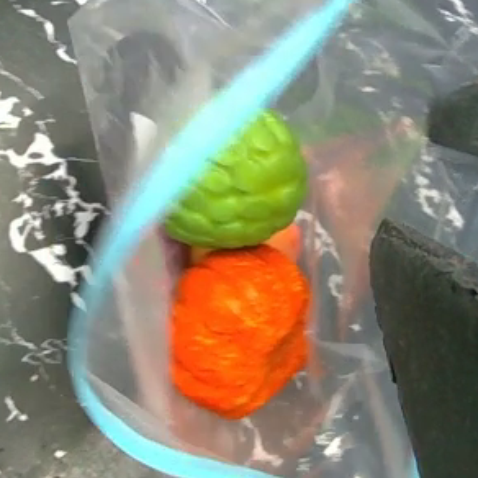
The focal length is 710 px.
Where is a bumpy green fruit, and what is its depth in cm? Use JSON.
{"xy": [243, 200], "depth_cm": 29.4}
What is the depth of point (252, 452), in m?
0.422
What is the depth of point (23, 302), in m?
0.404
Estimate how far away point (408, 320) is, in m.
0.123
